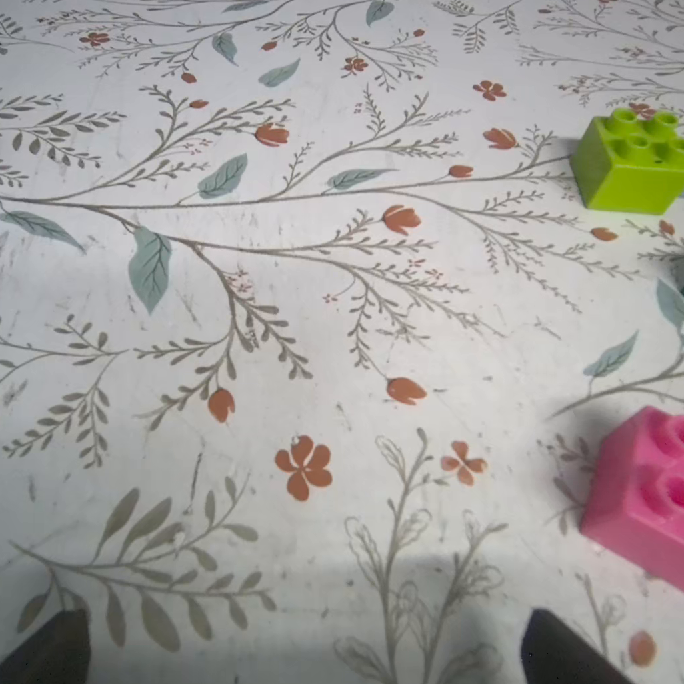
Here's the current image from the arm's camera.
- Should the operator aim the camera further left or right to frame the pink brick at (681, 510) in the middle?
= right
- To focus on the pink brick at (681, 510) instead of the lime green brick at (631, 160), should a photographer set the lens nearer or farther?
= nearer
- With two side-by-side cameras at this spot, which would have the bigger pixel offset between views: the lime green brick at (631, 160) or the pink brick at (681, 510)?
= the pink brick
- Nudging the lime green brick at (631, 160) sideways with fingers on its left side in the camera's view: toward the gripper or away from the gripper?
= away from the gripper
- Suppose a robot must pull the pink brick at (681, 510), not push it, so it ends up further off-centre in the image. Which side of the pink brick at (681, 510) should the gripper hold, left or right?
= right
